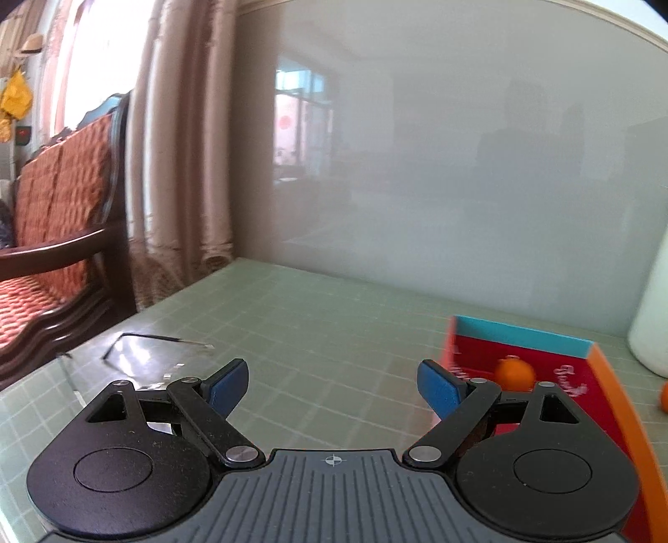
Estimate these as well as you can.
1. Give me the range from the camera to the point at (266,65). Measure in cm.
46.2
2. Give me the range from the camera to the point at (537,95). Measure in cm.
31.5
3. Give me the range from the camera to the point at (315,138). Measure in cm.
48.1
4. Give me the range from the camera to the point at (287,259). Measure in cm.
58.0
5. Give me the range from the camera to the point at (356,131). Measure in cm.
45.0
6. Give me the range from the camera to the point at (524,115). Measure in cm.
33.7
